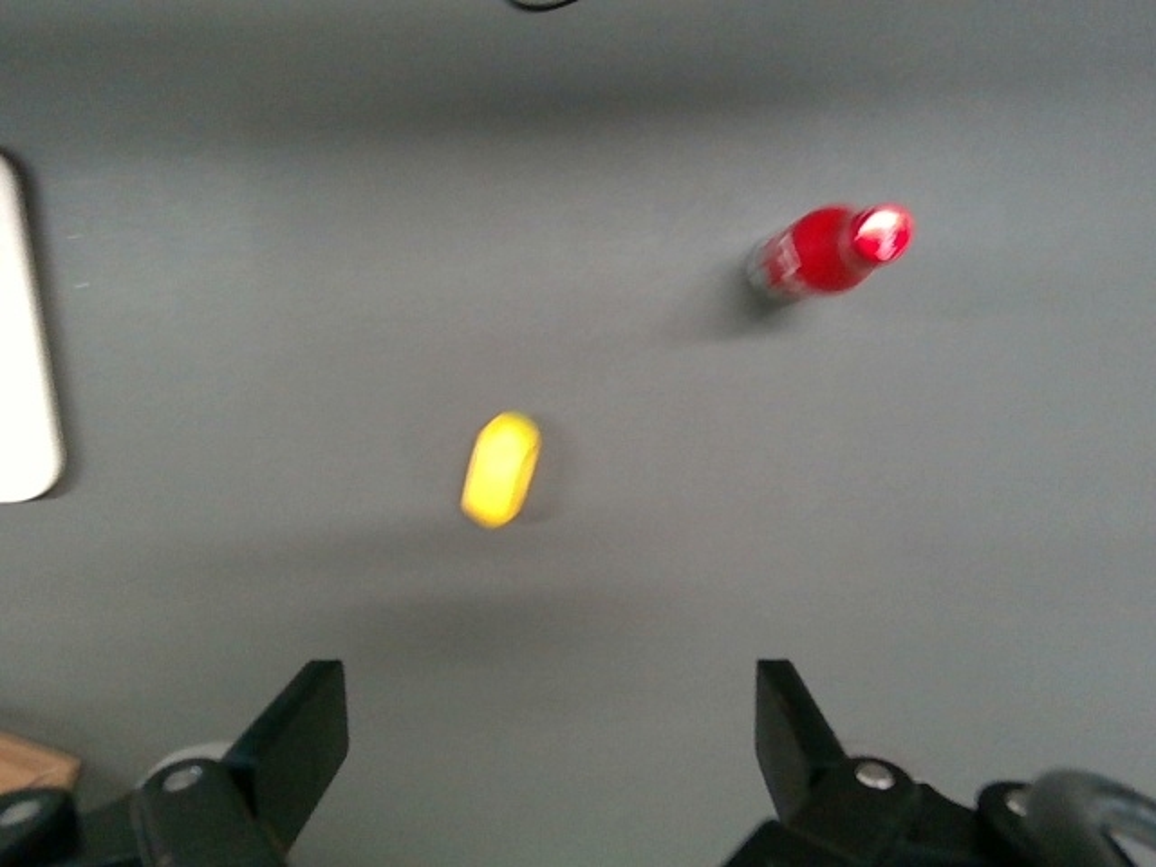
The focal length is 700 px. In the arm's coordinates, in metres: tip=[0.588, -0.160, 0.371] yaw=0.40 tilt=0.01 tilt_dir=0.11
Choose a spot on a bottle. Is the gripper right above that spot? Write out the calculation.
Bottle: at (820, 257)
Going straight down, the gripper lands at: (571, 439)
Gap right in the picture ≈ 0.142 m
Gap up in the picture ≈ 0.118 m
Picture right, in the arm's axes = (cos(yaw), sin(yaw)) = (cos(0.40), sin(0.40)) = (0.921, 0.389)
Picture up, in the arm's axes = (-sin(yaw), cos(yaw)) = (-0.389, 0.921)
Move = gap right × picture right + gap up × picture up = 0.142 × (0.921, 0.389) + 0.118 × (-0.389, 0.921) = (0.085, 0.164) m
Target = tip + move = (0.588, -0.160) + (0.085, 0.164) = (0.673, 0.004) m
Distance to move = √(0.085² + 0.164²) = 0.185 m
Lined up (within 0.02 m)? 0.185 ≥ 0.02, so no
